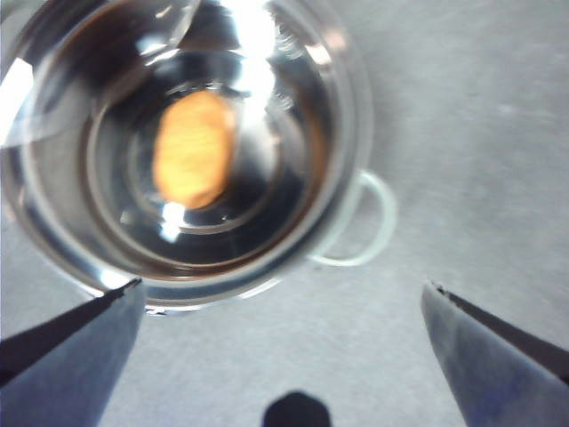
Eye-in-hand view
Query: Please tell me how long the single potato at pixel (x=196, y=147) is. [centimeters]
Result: 8.8 cm.
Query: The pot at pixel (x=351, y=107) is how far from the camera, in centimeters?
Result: 27.7 cm.
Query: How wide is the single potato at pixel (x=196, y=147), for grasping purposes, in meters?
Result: 0.054 m.
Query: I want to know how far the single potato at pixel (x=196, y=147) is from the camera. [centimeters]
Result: 28.6 cm.
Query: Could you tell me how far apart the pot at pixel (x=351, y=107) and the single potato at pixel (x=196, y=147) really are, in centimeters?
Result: 11.3 cm.
